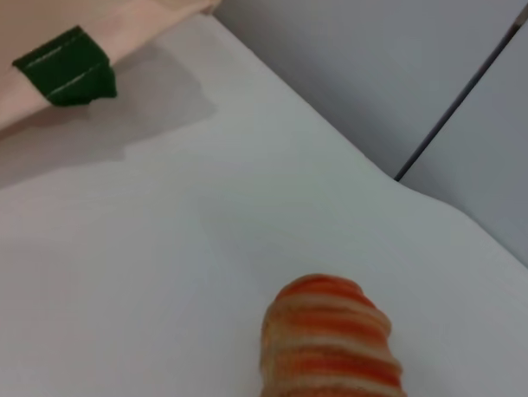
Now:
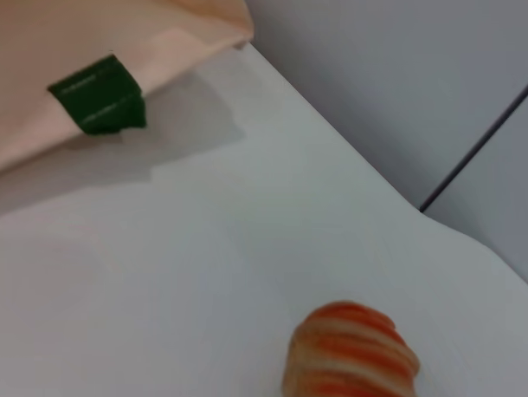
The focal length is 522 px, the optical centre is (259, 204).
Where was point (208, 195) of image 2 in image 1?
[183, 170]
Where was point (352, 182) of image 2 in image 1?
[328, 153]
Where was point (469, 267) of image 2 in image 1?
[445, 231]
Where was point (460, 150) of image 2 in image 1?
[432, 117]
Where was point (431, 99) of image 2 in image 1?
[402, 67]
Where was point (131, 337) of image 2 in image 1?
[111, 313]
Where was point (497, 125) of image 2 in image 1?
[467, 89]
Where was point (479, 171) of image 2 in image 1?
[452, 136]
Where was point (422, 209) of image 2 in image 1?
[398, 178]
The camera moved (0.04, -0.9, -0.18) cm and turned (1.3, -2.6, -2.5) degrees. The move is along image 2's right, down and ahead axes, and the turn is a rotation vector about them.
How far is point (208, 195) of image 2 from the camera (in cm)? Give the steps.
In image 1: (183, 170)
Lens distortion: small
With the camera's turn undone = (183, 170) rotated by (-1.3, 2.6, 2.5) degrees = (208, 179)
Parallax in y = 179 - 195 = -16 px
Pixels from centre = 179 - 204 = -25 px
Depth = (focal length · move down - pixels from centre · move ahead) / parallax = (522 · (-0.9) - (-25) · (-0.18)) / (-16) = (-469.8 - 4.5) / (-16) = -474.3 / (-16) = 29.6 cm
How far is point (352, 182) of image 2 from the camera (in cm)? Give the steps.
In image 1: (328, 153)
Lens distortion: small
With the camera's turn undone = (328, 153) rotated by (-1.3, 2.6, 2.5) degrees = (354, 168)
Parallax in y = 168 - 182 = -14 px
Pixels from centre = 168 - 204 = -36 px
Depth = (focal length · move down - pixels from centre · move ahead) / parallax = (522 · (-0.9) - (-36) · (-0.18)) / (-14) = (-469.8 - 6.48) / (-14) = -476.28 / (-14) = 34.0 cm
